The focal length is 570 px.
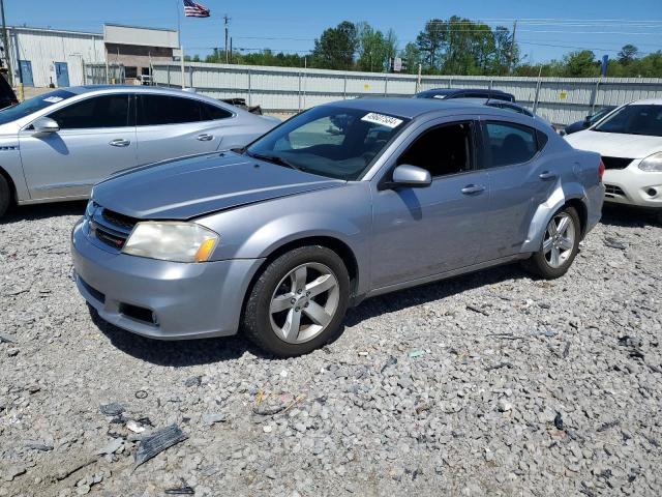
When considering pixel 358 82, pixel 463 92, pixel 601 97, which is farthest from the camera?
pixel 358 82

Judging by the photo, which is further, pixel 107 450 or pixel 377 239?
pixel 377 239

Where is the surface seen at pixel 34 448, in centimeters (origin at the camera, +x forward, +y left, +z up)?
(283, 146, -99)

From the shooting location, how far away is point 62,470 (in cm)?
271

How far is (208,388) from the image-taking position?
134 inches

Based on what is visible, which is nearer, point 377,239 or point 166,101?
point 377,239

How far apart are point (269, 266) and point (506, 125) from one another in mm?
2641

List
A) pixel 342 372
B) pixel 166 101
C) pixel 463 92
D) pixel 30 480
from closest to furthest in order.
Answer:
pixel 30 480 → pixel 342 372 → pixel 166 101 → pixel 463 92

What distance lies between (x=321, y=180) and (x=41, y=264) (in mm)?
2972

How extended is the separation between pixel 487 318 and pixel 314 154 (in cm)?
191

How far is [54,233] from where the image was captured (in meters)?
6.20

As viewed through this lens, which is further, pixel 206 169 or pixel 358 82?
pixel 358 82

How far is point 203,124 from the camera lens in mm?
7457

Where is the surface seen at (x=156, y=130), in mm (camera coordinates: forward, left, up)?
(7137, 2168, 1460)

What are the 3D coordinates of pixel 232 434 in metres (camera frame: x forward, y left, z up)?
(3.04, 0.52, -0.98)

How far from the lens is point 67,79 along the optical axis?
5972 cm

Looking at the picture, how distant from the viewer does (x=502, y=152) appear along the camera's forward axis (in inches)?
190

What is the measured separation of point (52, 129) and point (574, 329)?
5.68 meters

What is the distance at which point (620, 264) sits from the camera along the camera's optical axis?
6.25 metres

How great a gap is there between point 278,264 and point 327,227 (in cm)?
41

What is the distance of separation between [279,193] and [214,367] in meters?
1.18

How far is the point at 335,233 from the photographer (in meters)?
3.68

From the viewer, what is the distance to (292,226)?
349cm
